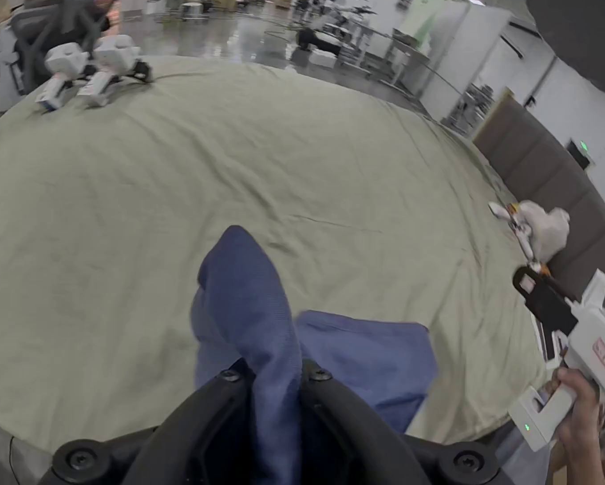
Camera distance of pixel [480, 393] in millimetres? Leave out the unit.
300
Guess how far pixel [245, 209] is from the lens. (Unit: millimetres) Leave out the unit.
352
Judging by depth only, is pixel [127, 51] nearer to the viewer than pixel [371, 451]? Reply YES or NO.
NO
Find the depth of pixel [397, 145]. (Unit: millimetres) Leave out the unit.
666
Would pixel [294, 35] be farther from the viewpoint than pixel [316, 168]? Reply YES or NO.
YES
